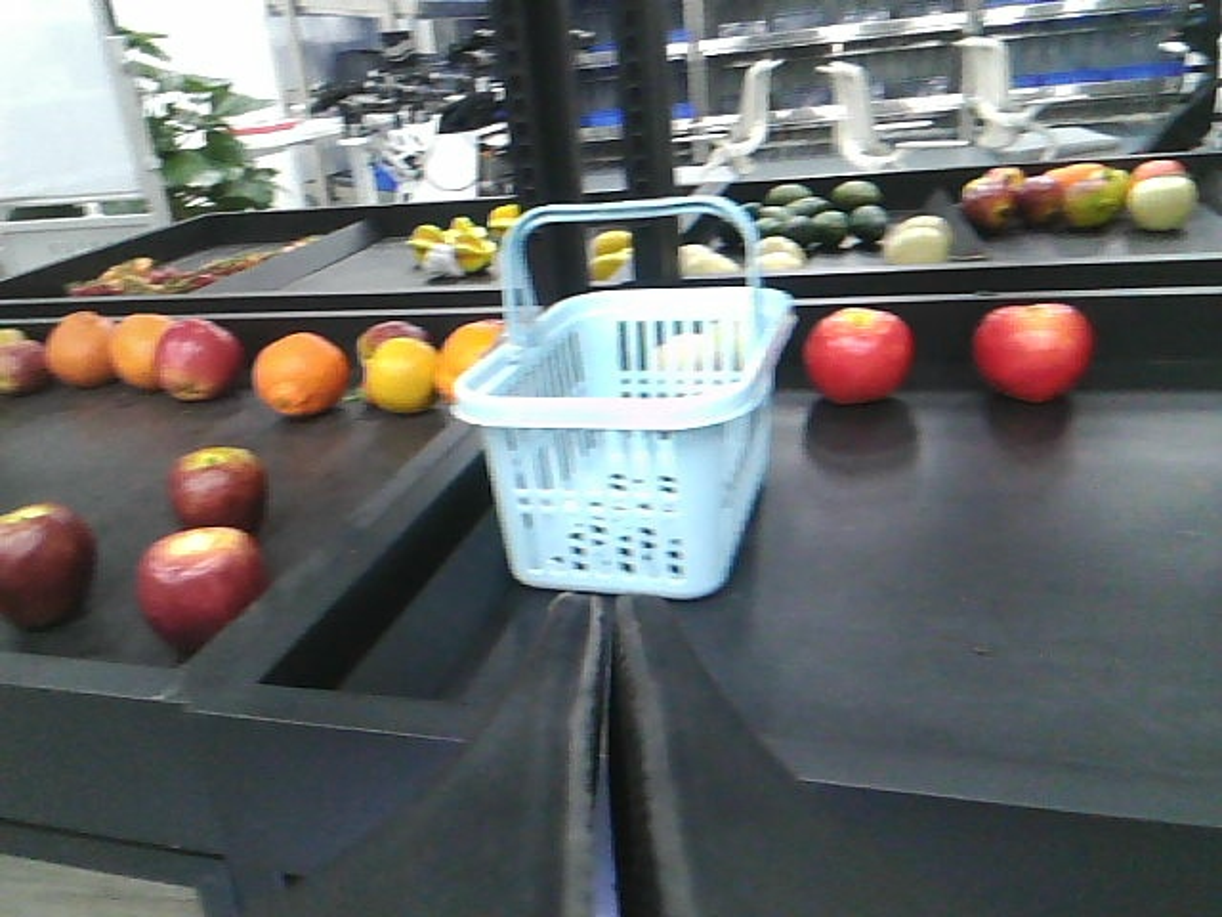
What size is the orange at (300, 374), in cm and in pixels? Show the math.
Actual size ≈ 9.1 cm
Edge pixels: (300, 333), (300, 415)
Apparent size = 415 − 333 = 82 px
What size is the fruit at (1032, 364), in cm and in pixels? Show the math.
Actual size ≈ 9.0 cm
Edge pixels: (1032, 304), (1032, 402)
Apparent size = 402 − 304 = 98 px
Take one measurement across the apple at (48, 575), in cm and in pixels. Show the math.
Actual size ≈ 8.7 cm
Edge pixels: (48, 503), (48, 625)
Apparent size = 625 − 503 = 122 px
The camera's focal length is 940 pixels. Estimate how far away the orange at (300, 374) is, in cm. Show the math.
Distance from the camera = focal length × actual size ÷ apparent size = 940 × 9.1 ÷ 82 = 104.3 cm
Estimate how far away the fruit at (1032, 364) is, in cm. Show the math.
Distance from the camera = focal length × actual size ÷ apparent size = 940 × 9.0 ÷ 98 = 86.3 cm
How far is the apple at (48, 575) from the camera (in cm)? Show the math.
Distance from the camera = focal length × actual size ÷ apparent size = 940 × 8.7 ÷ 122 = 67.0 cm
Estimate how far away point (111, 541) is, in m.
0.807
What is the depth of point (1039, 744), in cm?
47.9
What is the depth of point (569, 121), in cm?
108.9
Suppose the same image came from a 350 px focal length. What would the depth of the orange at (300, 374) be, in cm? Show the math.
Distance from the camera = focal length × actual size ÷ apparent size = 350 × 9.1 ÷ 82 = 38.8 cm
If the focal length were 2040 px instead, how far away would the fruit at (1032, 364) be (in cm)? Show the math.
Distance from the camera = focal length × actual size ÷ apparent size = 2040 × 9.0 ÷ 98 = 187.3 cm
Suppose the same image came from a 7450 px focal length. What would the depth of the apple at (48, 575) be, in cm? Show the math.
Distance from the camera = focal length × actual size ÷ apparent size = 7450 × 8.7 ÷ 122 = 531.3 cm
